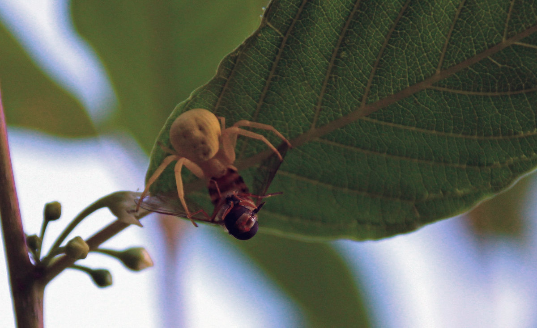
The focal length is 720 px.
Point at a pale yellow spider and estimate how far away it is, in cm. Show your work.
Location: (204, 148)
Endpoints: (136, 206), (270, 125)
Span in pixels = sqrt((270 - 136)^2 + (206 - 125)^2) = 157 px
True span: about 1.5 cm
Distance = focal length * true span / span in pixels = 720 * 1.5 / 157 = 6.9 cm
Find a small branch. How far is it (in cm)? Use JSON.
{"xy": [91, 244], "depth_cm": 6.0}
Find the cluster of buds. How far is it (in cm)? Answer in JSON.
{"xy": [82, 247], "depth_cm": 5.6}
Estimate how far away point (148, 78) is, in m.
0.093
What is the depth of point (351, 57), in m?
0.062
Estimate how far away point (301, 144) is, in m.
0.066
